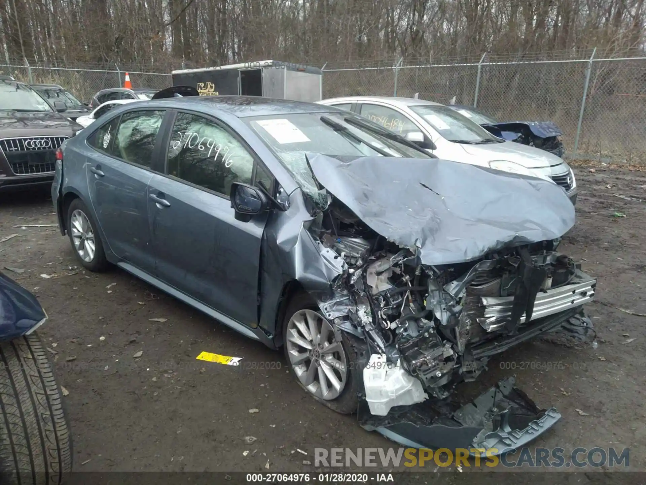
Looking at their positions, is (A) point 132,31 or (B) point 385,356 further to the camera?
(A) point 132,31

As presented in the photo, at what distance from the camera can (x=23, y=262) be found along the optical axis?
5.12 m

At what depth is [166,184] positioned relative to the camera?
11.7 feet

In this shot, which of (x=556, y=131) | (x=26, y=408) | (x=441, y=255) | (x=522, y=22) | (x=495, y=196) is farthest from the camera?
(x=522, y=22)

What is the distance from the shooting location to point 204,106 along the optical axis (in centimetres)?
358

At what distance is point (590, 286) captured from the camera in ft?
10.1

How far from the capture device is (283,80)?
12359 mm

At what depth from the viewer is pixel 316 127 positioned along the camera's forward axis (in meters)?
3.62

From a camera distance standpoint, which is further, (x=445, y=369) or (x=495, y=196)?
(x=495, y=196)

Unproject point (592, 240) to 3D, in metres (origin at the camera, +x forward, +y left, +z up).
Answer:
(6.11, -3.41, 0.02)

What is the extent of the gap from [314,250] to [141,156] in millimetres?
2019

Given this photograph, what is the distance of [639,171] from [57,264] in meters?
11.8

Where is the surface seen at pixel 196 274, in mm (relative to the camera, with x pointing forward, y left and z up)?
(3418, 892, -227)

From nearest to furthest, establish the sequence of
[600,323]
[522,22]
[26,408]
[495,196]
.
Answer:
[26,408] → [495,196] → [600,323] → [522,22]

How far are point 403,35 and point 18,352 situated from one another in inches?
830

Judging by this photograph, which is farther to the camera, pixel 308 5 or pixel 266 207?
pixel 308 5

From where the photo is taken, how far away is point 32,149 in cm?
681

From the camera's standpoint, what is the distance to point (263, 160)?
3.05 meters

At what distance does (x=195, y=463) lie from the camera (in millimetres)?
2494

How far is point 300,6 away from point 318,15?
123 cm

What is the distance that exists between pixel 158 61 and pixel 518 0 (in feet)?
53.2

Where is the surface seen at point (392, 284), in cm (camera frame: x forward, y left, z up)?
(260, -37, -22)

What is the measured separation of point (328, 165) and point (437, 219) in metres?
0.71
